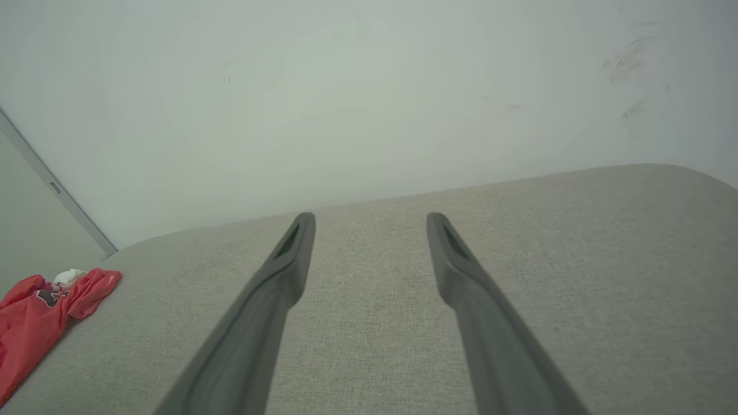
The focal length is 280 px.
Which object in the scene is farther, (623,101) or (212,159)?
(212,159)

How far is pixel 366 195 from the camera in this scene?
0.67 meters

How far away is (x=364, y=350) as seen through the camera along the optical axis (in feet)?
0.81

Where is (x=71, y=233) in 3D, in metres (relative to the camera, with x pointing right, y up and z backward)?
(-0.919, -0.088, -0.832)

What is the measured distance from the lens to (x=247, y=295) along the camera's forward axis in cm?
7.3

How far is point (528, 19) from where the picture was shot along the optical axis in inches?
17.89

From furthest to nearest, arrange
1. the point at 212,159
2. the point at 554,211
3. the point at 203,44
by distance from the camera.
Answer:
the point at 212,159 → the point at 203,44 → the point at 554,211

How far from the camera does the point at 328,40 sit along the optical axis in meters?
0.52

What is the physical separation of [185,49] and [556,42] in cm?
70.0

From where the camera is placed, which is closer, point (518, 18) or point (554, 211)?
point (554, 211)

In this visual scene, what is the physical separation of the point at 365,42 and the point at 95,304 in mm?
623

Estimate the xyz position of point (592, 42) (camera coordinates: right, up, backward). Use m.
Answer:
(0.380, 0.274, -0.454)

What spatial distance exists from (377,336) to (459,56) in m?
0.48

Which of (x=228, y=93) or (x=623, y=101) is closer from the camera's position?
(x=623, y=101)

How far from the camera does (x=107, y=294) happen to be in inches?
17.24

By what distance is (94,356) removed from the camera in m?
0.33

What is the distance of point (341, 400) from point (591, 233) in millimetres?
300

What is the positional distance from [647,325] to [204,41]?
763 mm

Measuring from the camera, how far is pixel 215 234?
0.54 m

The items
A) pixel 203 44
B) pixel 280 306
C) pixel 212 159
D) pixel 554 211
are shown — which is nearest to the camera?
pixel 280 306

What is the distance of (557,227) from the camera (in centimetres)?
31.6

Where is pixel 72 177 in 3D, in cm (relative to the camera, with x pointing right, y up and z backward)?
(-87.3, 8.2, -79.3)

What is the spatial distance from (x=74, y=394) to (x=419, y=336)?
38.2cm
